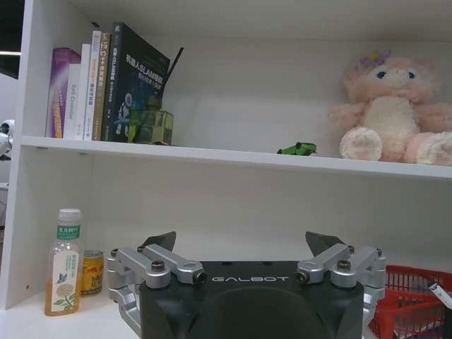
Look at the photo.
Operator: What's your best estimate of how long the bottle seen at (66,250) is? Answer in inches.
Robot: 8.2
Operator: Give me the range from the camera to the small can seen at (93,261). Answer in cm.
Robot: 62.7
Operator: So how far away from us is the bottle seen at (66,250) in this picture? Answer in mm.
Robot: 541
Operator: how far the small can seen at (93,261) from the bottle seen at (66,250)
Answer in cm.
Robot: 9.9
